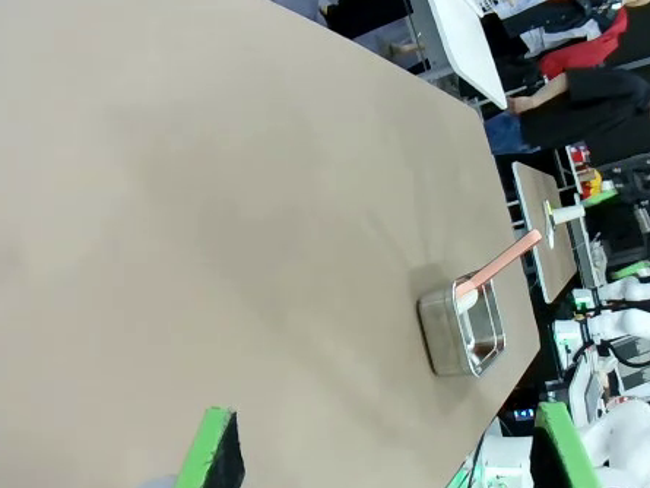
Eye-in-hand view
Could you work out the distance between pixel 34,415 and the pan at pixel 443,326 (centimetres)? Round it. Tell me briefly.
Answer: Estimated: 48 cm.
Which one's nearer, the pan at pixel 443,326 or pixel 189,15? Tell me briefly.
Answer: Pixel 189,15, it seems.
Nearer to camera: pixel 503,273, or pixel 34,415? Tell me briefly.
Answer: Pretty sure it's pixel 34,415.
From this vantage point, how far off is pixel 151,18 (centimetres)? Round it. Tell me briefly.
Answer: Depth: 39 cm.
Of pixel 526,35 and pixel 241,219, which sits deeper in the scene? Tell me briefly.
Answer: Pixel 526,35 lies farther out.
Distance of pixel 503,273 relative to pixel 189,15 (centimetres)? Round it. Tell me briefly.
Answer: Estimated: 82 cm.
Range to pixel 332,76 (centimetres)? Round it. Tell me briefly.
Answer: Around 62 cm.
